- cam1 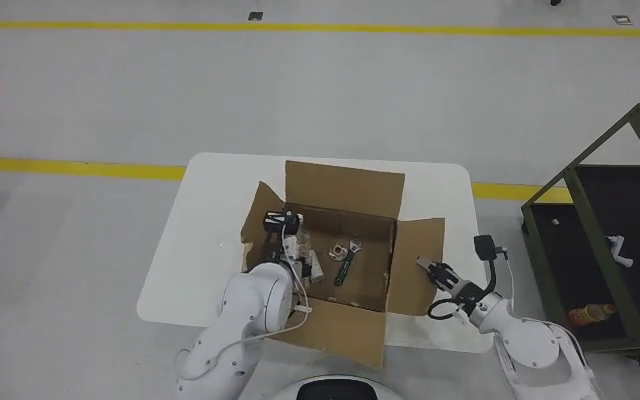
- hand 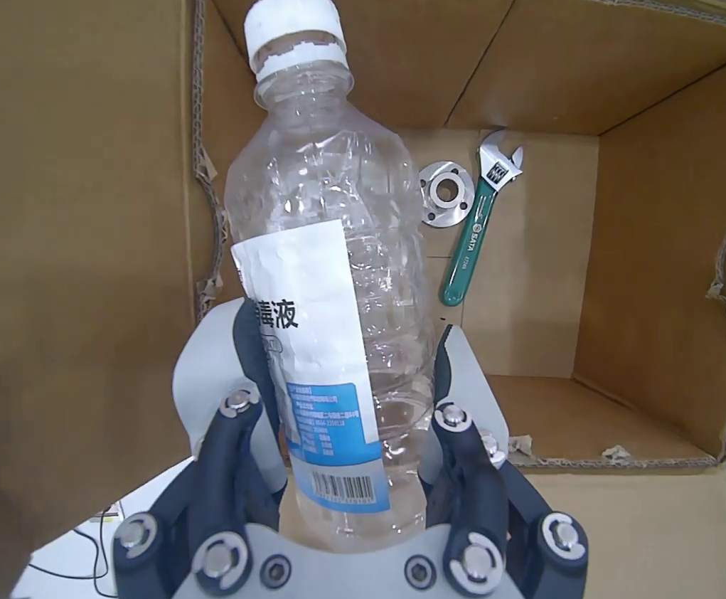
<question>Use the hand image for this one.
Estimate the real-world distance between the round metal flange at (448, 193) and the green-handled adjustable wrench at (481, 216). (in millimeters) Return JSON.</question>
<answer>{"estimate_mm": 35}</answer>
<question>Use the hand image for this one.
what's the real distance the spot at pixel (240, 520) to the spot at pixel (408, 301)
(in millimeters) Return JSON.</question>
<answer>{"estimate_mm": 70}</answer>
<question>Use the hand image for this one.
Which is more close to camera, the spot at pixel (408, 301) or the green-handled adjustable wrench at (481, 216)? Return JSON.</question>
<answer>{"estimate": "spot at pixel (408, 301)"}</answer>
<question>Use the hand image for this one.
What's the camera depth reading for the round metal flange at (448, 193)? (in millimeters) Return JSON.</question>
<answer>{"estimate_mm": 313}</answer>
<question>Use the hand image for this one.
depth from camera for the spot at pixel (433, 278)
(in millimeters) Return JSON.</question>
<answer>{"estimate_mm": 327}</answer>
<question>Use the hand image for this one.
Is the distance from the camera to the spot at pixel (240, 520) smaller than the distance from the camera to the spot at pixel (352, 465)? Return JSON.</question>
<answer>{"estimate": true}</answer>
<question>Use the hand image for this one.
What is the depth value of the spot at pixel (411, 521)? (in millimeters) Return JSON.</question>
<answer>{"estimate_mm": 111}</answer>
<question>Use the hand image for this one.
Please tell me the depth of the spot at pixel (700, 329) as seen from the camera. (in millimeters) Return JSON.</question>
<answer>{"estimate_mm": 195}</answer>
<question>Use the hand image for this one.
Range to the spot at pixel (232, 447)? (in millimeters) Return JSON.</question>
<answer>{"estimate_mm": 76}</answer>
